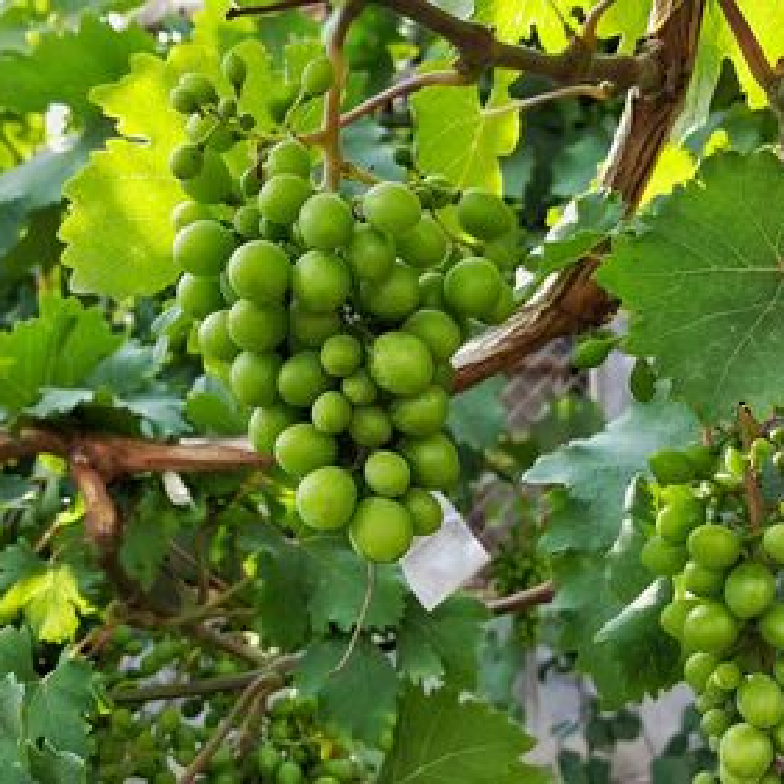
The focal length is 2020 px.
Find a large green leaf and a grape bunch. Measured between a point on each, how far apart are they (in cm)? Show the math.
Large green leaf: pixel (771, 299), depth ~ 62.5 cm
Grape bunch: pixel (333, 311), depth ~ 59.0 cm
Difference in the image plane ~ 13.5 cm
Depth difference = 62.5 - 59.0 = 3.5 cm
Distance = sqrt(difference in the image plane**2 + depth difference**2) = sqrt(13.5**2 + 3.5**2) = 13.9 cm
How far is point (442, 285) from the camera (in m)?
0.61
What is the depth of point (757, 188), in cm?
62.5
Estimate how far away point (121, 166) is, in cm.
72.5
